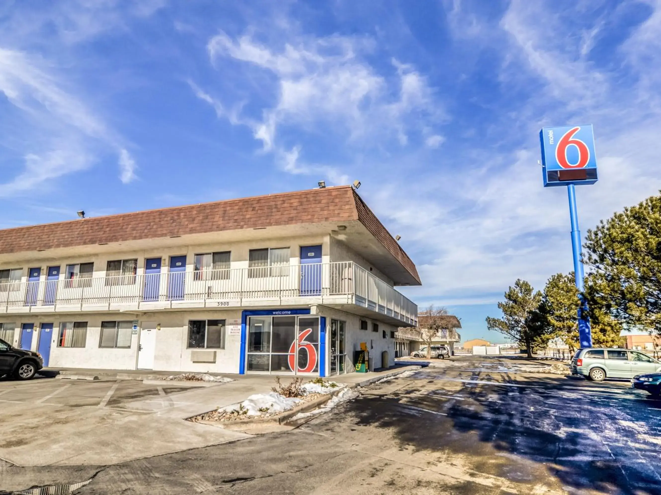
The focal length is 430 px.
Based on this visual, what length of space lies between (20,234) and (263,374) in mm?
15246

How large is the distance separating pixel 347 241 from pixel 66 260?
50.0ft

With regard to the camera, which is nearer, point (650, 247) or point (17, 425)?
point (17, 425)

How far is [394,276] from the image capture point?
29128 mm

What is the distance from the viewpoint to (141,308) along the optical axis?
19499 mm

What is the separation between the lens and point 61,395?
39.2ft

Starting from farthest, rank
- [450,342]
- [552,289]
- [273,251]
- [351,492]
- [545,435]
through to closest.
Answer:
1. [450,342]
2. [552,289]
3. [273,251]
4. [545,435]
5. [351,492]

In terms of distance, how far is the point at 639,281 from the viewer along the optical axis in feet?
72.1

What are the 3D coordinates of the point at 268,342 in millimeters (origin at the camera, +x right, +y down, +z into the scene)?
(-2566, 3975, 18007)

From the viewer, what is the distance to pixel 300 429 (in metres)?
8.40

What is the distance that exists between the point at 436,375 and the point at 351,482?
17.2m

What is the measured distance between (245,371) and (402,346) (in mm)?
47159

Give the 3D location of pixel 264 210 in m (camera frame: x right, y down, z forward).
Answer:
(-2.61, -1.44, 17.10)

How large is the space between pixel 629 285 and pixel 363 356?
46.9 feet

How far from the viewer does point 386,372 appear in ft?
66.7

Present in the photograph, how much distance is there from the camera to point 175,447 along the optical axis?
22.6 feet

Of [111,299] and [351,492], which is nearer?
[351,492]

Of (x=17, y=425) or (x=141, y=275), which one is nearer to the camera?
(x=17, y=425)

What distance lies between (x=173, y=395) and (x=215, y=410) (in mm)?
2776

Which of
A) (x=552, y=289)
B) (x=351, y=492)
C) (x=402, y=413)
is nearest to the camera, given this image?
(x=351, y=492)

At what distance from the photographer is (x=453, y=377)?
20.4 m

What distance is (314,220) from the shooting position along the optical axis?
1607 cm

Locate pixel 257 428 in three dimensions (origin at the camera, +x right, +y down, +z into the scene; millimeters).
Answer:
(-1413, 3541, 8427)
